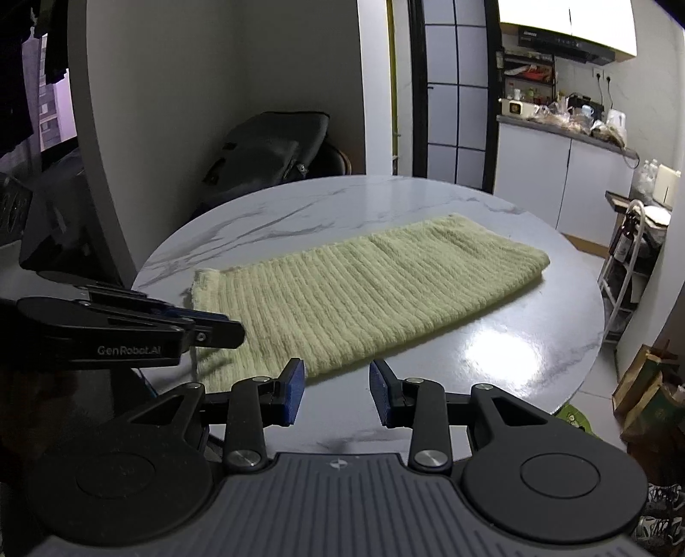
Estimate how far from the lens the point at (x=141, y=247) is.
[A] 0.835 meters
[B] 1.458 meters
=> A
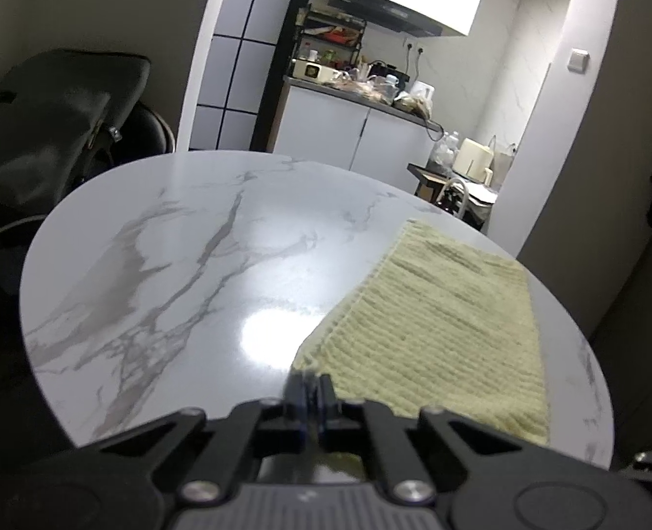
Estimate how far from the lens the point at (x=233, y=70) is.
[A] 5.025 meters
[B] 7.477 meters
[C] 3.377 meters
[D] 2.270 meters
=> D
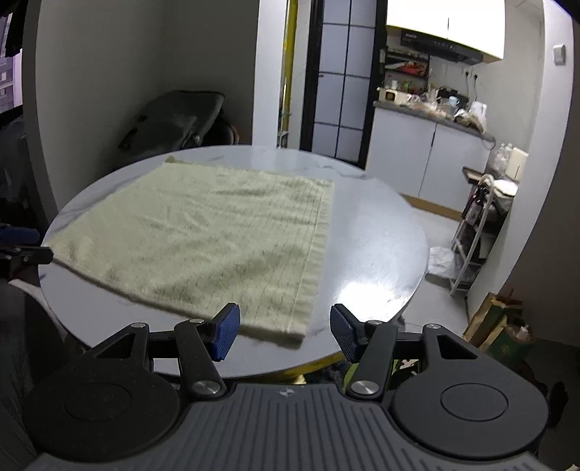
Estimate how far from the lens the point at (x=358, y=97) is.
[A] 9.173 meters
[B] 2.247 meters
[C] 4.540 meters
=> B
